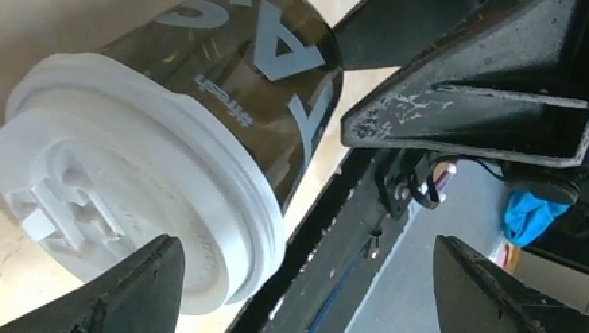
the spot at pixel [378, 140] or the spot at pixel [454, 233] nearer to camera Closer: the spot at pixel [378, 140]
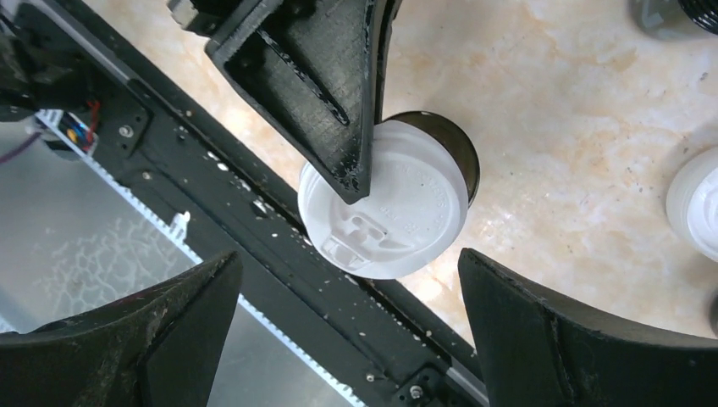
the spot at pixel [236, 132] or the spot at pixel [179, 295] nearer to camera Closer: the spot at pixel [179, 295]
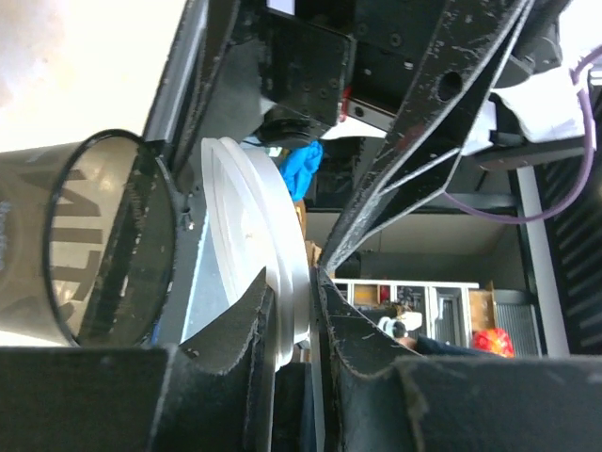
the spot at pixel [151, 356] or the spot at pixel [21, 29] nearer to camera Closer: the spot at pixel [151, 356]
